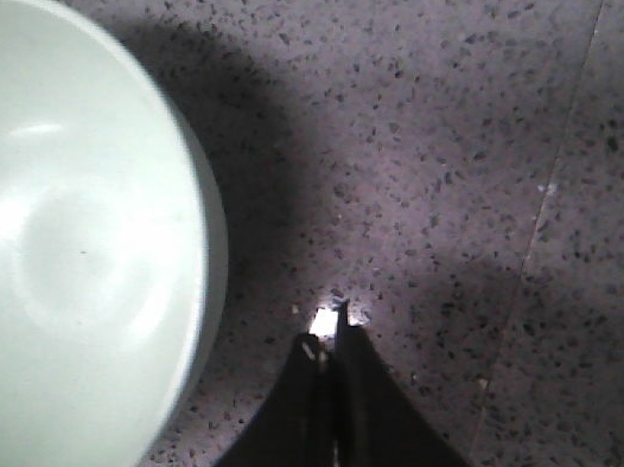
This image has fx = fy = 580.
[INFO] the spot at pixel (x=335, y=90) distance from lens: 6.9 in.
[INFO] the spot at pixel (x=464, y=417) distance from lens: 6.4 in.
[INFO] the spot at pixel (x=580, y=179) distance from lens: 6.2 in.
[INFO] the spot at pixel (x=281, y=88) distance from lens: 7.0 in.
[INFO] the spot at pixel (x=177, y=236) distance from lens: 7.0 in.
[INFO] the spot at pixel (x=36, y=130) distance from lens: 7.1 in.
